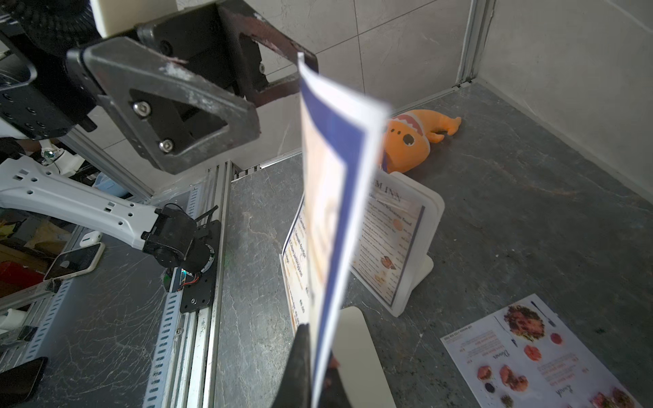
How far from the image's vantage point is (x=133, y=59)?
10.4cm

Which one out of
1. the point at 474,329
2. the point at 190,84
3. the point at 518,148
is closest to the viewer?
the point at 190,84

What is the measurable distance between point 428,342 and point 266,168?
0.515 m

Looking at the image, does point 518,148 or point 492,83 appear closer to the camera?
point 518,148

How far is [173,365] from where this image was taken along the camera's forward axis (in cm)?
40.7

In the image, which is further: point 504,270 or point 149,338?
point 149,338

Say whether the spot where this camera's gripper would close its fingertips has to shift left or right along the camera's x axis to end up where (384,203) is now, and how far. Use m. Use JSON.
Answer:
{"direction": "right", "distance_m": 0.076}

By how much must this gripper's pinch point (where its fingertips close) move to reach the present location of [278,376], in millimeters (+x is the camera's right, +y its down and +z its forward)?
(-56, 195, 254)

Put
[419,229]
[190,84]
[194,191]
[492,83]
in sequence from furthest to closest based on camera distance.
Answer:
[194,191], [492,83], [419,229], [190,84]

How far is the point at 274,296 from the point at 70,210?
34.2cm

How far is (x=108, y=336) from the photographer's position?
48.5cm

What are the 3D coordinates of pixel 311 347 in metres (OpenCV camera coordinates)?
(-0.001, 0.042, 0.072)

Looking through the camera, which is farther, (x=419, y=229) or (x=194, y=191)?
(x=194, y=191)

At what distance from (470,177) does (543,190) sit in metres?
0.104

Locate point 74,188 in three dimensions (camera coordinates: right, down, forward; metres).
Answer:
(-0.373, -0.023, 0.355)

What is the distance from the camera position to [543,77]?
1.460 feet

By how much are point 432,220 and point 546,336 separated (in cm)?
24.2

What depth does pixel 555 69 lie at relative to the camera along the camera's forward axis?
0.423 meters

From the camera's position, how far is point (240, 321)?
41.6cm

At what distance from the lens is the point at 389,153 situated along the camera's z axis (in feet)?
1.405

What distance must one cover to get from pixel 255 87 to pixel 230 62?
23 mm

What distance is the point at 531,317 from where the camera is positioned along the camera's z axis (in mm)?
297

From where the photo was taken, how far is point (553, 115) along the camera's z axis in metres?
0.447

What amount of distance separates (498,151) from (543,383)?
356mm

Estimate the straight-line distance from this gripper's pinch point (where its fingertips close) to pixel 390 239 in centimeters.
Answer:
19.6

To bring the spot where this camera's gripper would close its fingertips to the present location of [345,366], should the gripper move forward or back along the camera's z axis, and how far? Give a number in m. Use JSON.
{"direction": "back", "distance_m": 0.023}

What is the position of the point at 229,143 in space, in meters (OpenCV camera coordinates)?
(-0.044, -0.030, 0.120)
